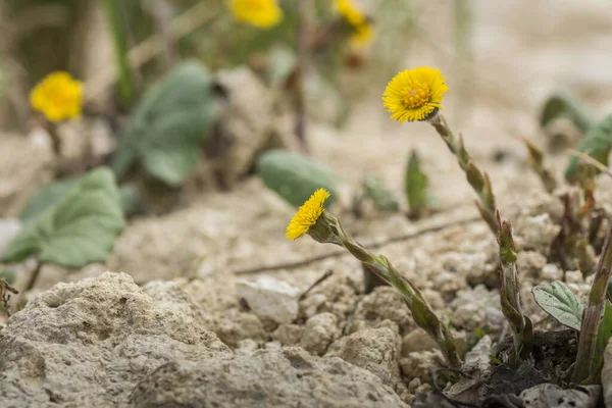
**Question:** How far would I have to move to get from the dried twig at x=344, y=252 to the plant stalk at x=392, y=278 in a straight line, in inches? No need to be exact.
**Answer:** About 5 inches apart.

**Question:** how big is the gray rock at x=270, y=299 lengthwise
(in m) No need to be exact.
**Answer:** Somewhere around 0.03 meters.

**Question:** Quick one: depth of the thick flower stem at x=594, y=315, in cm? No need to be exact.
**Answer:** That's 33 centimeters.

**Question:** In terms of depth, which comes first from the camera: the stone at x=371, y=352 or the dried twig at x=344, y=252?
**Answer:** Going with the stone.

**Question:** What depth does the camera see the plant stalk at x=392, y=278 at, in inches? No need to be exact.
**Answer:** It's about 14 inches away.

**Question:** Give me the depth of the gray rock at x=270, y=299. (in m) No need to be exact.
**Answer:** 0.42 meters.

